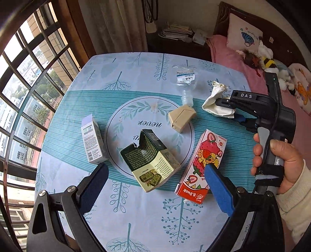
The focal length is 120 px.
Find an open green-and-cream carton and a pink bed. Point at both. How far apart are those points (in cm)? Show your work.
Open green-and-cream carton: at (149, 163), depth ≈ 21.8 cm
Pink bed: at (243, 66), depth ≈ 56.8 cm
Gap in the image plane ≈ 80.4 cm
Depth gap = 56.8 - 21.8 = 35.0 cm
Straight-line distance = sqrt(gap in the image plane^2 + depth gap^2) = sqrt(80.4^2 + 35.0^2) = 87.7 cm
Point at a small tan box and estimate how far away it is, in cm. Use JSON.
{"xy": [182, 117], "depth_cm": 24.6}
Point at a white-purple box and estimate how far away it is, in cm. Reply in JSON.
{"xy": [92, 139], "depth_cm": 22.1}
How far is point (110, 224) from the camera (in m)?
0.185
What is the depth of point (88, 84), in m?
0.333
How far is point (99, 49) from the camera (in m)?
0.603
